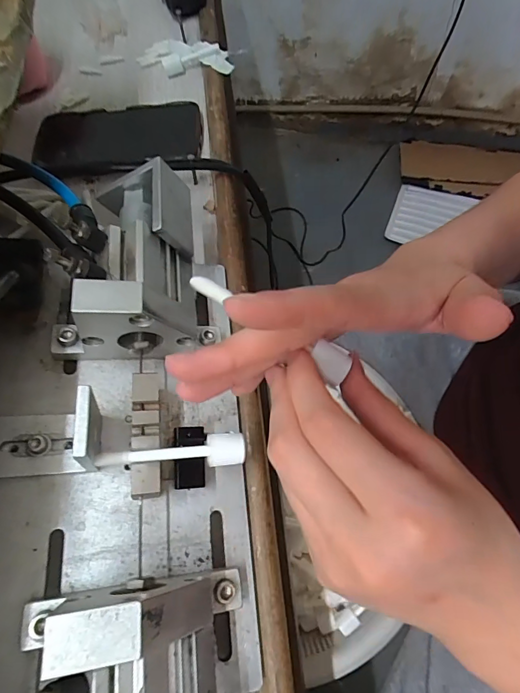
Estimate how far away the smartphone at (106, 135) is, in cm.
40.6
